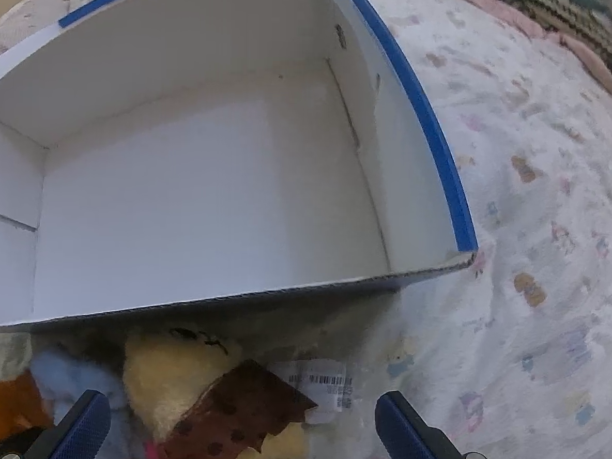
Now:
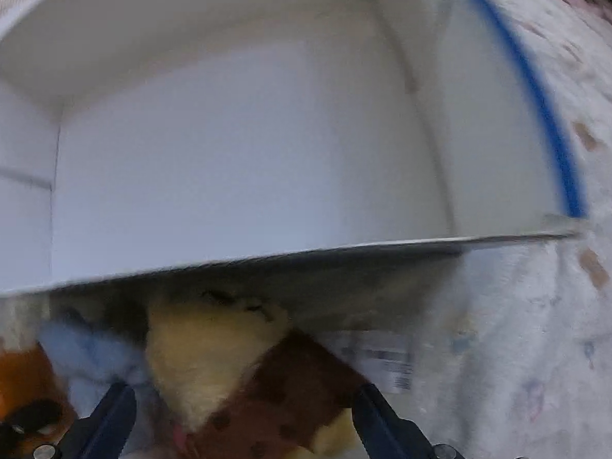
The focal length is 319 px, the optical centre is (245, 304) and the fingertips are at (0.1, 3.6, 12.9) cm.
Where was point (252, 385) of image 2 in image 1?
[208, 400]
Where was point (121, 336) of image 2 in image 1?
[102, 368]
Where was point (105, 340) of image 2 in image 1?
[88, 370]
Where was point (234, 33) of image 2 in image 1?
[206, 91]
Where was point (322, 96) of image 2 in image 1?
[279, 153]
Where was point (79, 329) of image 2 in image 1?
[66, 360]
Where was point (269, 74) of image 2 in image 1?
[234, 132]
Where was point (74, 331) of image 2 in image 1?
[62, 361]
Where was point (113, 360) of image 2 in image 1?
[95, 387]
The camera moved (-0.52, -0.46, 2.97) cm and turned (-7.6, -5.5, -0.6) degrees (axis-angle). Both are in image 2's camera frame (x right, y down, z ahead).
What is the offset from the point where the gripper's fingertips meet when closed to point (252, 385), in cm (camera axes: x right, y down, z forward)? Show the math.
In image 1: (208, 400)
Lens distortion: small
Without the rotation = (208, 400) rotated by (7.6, 5.5, 0.6) degrees = (239, 355)
Disparity in y = 355 - 385 = -30 px
Pixels from centre = 355 - 304 = 51 px
Depth = (focal length · move down - pixels from centre · move ahead) / disparity = (319 · (-0.46) - 51 · 2.97) / (-30) = (-146.74 - 151.47) / (-30) = -298.21 / (-30) = 9.9 cm
Right of the camera = (x - centre x) · depth / focal length = (252 - 245) · 9.9 / 319 = 0.2 cm
Down from the camera = (y - centre y) · depth / focal length = (385 - 304) · 9.9 / 319 = 2.5 cm
Offset = (right, down, depth) - fingertips = (0.2, 2.5, 9.9) - (0.1, 3.6, 12.9) = (0.1, -1.1, -3.0) cm
Would closing now pinch that exact spot? maybe
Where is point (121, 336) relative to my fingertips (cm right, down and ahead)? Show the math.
In image 1: (102, 368)
Lens distortion: too large to triangulate
Estimated depth ≈ 15.5 cm
Right of the camera ≈ -6.4 cm
Down from the camera ≈ 1.7 cm
Offset = (right, down, depth) - fingertips = (-6.4, 1.7, 15.5) - (0.1, 3.6, 12.9) = (-6.5, -1.9, 2.6) cm
Would closing now pinch that exact spot? no
